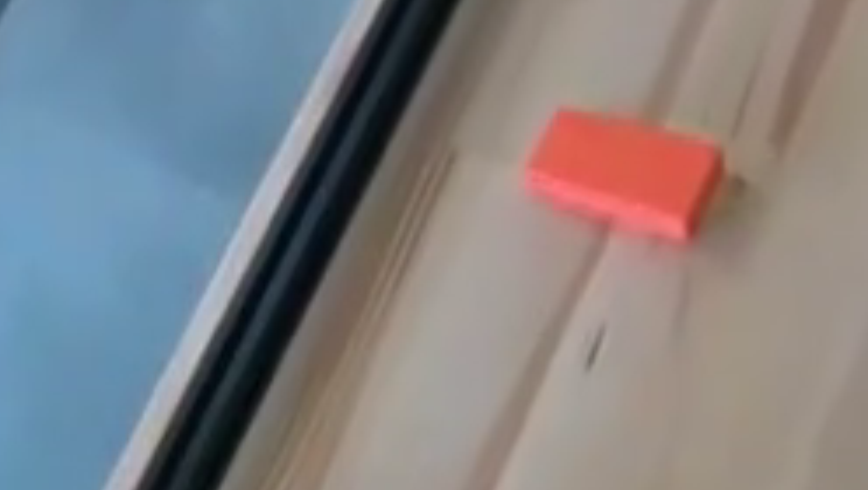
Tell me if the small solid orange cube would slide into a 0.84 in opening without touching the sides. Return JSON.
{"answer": false}
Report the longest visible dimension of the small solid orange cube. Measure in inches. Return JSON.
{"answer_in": 2.5}
